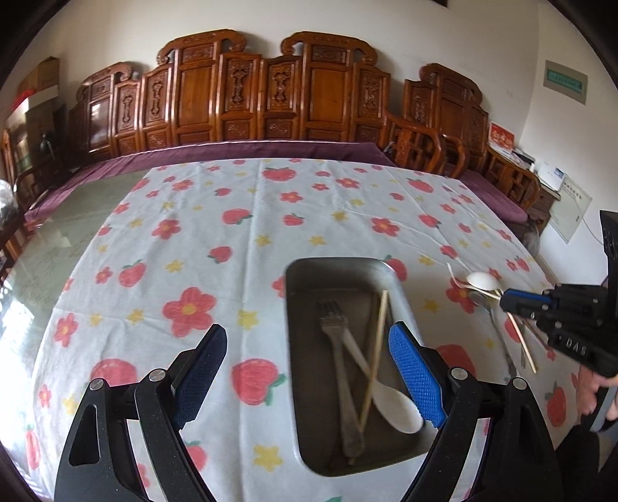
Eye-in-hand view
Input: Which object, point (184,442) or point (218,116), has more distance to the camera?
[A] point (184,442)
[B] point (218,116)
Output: B
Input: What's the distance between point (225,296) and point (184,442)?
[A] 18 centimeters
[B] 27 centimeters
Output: A
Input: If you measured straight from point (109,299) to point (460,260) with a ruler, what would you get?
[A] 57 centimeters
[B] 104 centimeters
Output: A
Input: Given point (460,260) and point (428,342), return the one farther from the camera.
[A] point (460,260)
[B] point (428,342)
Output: A
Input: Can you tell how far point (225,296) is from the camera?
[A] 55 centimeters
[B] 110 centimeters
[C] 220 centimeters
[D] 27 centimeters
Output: D
